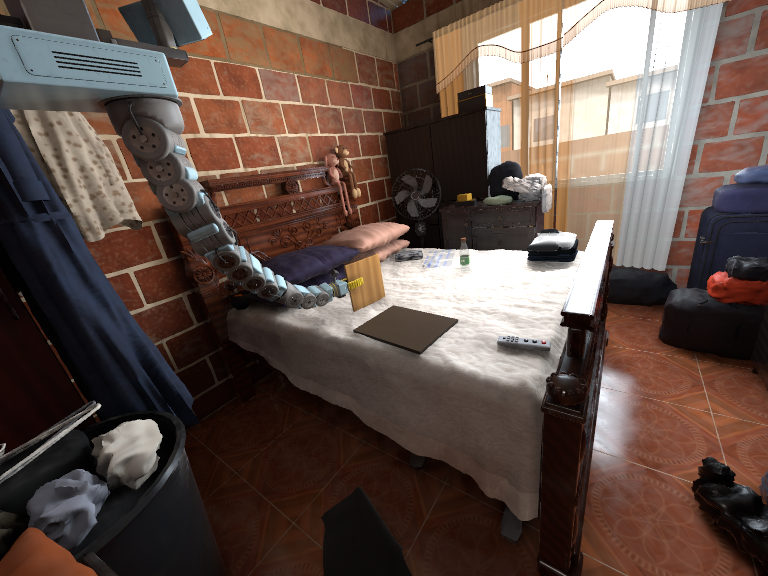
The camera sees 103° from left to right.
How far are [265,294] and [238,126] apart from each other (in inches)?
51.83

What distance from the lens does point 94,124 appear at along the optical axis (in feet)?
4.48

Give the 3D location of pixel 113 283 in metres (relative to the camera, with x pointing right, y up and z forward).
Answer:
(-1.285, 0.021, 1.467)

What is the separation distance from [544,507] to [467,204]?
196.3cm

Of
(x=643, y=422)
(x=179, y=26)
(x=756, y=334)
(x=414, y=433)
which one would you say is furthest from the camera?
(x=756, y=334)

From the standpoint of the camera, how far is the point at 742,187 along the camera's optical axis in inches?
66.40

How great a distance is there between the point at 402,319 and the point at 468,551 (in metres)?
0.82

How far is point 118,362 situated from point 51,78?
803mm

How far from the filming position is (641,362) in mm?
1739

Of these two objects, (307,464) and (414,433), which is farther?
(307,464)

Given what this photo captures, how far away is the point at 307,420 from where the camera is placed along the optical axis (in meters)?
1.72

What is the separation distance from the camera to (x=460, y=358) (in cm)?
101.9

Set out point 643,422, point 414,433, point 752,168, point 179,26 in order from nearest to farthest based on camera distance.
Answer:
point 179,26, point 414,433, point 643,422, point 752,168

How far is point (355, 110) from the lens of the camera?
263.4 centimetres

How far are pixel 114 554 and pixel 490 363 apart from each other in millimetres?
1023

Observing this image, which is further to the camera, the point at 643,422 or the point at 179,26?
the point at 643,422

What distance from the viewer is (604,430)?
4.507 feet

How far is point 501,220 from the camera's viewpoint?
219.6 cm

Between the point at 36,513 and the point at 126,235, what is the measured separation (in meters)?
1.23

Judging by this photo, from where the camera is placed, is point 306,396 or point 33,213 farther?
point 306,396

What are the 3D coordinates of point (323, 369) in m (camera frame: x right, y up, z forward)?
(-0.267, -0.359, 1.361)

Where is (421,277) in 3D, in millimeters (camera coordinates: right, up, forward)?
(220, 62, 1813)

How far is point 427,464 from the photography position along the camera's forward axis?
1352 millimetres
